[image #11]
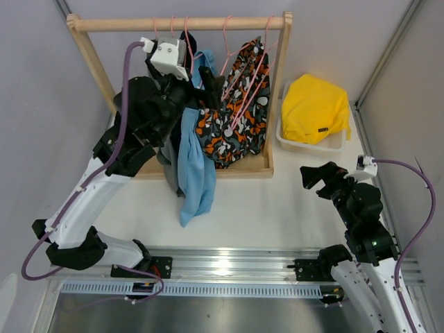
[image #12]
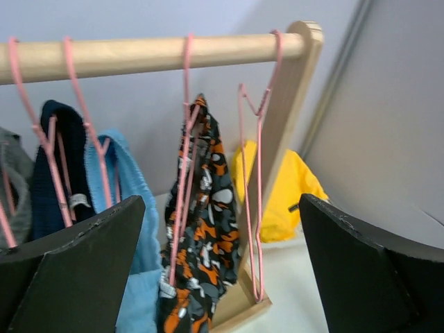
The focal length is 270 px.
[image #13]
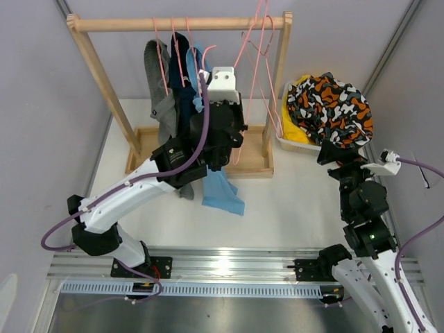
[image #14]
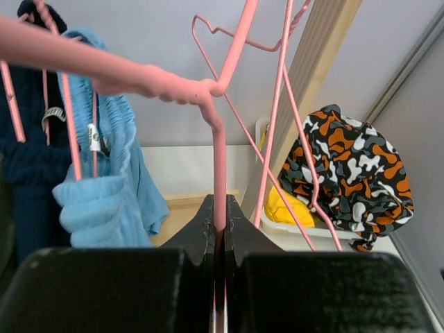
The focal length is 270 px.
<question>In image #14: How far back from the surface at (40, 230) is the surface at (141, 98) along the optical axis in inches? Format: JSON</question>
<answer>{"result_in": 17.3}</answer>
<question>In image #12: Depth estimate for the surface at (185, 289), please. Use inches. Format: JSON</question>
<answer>{"result_in": 11.4}</answer>
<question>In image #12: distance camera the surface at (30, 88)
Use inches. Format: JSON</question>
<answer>{"result_in": 19.4}</answer>
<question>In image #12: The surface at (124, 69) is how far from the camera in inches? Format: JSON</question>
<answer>{"result_in": 8.8}</answer>
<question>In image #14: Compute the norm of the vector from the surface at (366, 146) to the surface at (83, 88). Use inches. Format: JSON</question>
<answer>{"result_in": 23.2}</answer>
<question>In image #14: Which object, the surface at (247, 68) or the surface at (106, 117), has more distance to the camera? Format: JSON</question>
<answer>{"result": "surface at (247, 68)"}</answer>
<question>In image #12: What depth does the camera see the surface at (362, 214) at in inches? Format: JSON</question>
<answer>{"result_in": 35.0}</answer>
